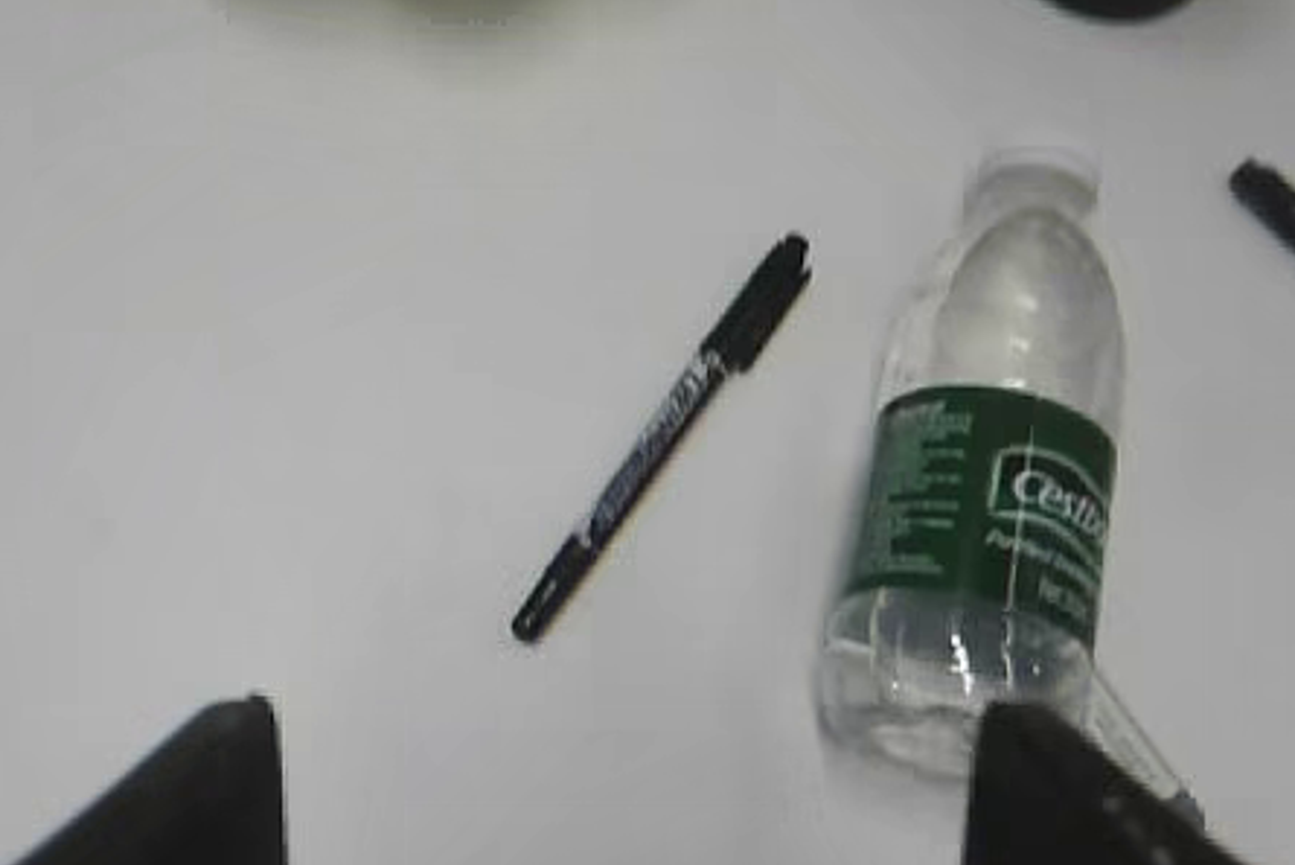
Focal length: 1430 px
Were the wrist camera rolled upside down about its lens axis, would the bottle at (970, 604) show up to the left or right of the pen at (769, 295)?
Left

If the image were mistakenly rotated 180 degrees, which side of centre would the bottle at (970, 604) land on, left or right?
Left

